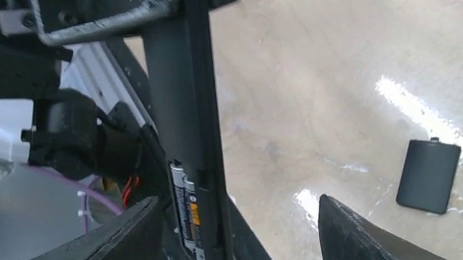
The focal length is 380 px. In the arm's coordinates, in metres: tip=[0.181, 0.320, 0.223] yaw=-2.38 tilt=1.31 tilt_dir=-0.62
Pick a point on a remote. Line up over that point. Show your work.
Remote: pixel (184, 85)
Where the gripper would land: (238, 203)
Offset right in the image ≈ 0.006 m (measured parallel to the ground, though from here the point appears left of the landing spot)
Offset up in the image ≈ 0.032 m
Image right, in the arm's axes = (cos(yaw), sin(yaw)) = (cos(-2.38), sin(-2.38)) = (-0.724, -0.690)
Image up, in the arm's axes = (-sin(yaw), cos(yaw)) = (0.690, -0.724)
Move = offset right × image right + offset up × image up = 0.006 × (-0.724, -0.690) + 0.032 × (0.690, -0.724) = (0.018, -0.027) m
New position = tip + move = (0.181, 0.320) + (0.018, -0.027) = (0.199, 0.293) m
Length of the move = √(0.018² + (-0.027)²) = 0.032 m
Lined up before the move (within 0.02 m)? 0.032 ≥ 0.02, so no
